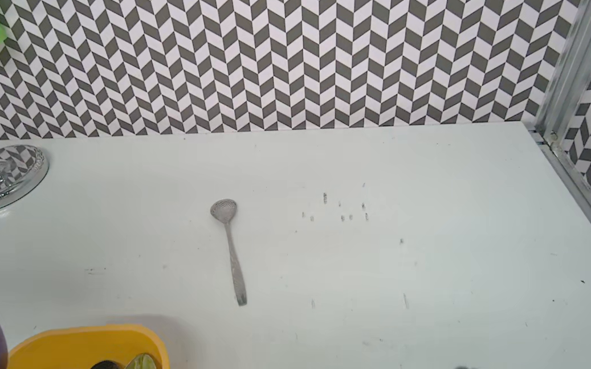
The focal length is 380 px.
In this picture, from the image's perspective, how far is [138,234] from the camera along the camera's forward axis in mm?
489

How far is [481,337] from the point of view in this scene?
409 millimetres

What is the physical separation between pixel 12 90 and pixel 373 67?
628mm

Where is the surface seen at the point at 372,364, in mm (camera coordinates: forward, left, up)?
(384, -70, -160)

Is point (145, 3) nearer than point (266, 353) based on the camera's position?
No

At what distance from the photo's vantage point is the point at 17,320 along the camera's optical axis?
15.55 inches

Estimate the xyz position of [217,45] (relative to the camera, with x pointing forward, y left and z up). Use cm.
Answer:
(58.2, 12.3, 20.3)

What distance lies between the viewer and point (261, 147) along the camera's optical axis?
630 millimetres

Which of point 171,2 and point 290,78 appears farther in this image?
point 290,78

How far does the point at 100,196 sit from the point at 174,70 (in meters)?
0.225

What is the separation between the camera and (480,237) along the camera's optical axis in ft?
1.638

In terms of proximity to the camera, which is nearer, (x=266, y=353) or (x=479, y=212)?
(x=266, y=353)

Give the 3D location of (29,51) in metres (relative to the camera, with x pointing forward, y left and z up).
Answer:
(0.577, 0.445, 0.207)

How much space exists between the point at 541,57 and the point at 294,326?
51.4 cm

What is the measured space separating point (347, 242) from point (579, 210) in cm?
29.2

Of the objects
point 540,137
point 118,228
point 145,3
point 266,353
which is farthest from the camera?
point 540,137

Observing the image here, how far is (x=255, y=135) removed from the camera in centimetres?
65.4

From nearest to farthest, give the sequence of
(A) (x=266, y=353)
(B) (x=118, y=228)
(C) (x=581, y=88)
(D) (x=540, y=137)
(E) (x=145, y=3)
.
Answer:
(A) (x=266, y=353) < (B) (x=118, y=228) < (E) (x=145, y=3) < (C) (x=581, y=88) < (D) (x=540, y=137)

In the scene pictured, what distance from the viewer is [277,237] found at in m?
0.492

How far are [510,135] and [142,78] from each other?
0.596m

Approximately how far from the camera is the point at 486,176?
576mm

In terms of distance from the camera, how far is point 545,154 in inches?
23.97

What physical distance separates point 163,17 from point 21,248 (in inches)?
14.57
